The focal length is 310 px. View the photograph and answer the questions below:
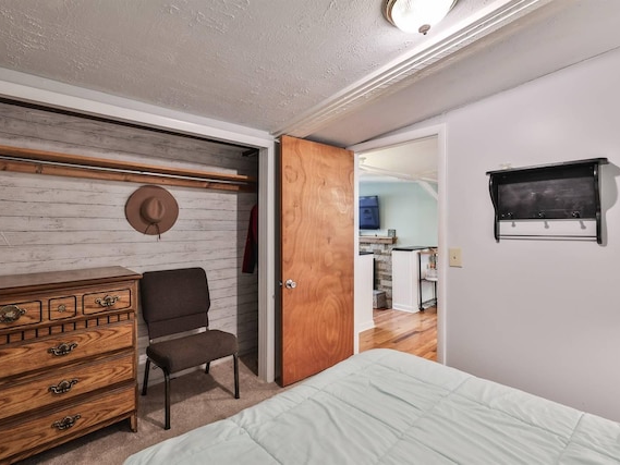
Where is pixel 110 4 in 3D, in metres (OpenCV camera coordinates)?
(-0.75, -0.86, 1.16)

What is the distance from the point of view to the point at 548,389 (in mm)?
1763

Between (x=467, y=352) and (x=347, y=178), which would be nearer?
(x=467, y=352)

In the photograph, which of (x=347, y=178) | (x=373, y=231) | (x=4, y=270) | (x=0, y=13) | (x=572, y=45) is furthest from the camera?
(x=373, y=231)

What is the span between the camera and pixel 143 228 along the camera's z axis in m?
2.50

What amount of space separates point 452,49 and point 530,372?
1.86 m

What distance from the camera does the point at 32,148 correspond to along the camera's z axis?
2030mm

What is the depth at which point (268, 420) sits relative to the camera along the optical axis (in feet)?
3.50

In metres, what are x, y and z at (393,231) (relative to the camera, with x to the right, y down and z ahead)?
(1.73, -0.02, 6.32)

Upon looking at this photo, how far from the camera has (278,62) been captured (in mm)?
1576

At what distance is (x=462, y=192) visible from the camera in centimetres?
213

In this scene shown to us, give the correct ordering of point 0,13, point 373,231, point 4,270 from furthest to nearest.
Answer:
point 373,231 > point 4,270 > point 0,13

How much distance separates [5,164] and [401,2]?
2.38 meters

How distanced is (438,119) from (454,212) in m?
0.71

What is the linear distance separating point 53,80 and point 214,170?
1345 millimetres

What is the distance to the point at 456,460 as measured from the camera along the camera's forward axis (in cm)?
88

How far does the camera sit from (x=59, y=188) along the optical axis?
2.14 m

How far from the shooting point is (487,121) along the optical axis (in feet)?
6.56

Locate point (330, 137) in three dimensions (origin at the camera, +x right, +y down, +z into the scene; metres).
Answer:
(0.18, -0.84, 2.73)

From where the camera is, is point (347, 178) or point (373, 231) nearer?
point (347, 178)

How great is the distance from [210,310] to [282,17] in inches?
96.9

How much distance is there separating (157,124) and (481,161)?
7.08 feet

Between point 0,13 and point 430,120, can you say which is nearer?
point 0,13
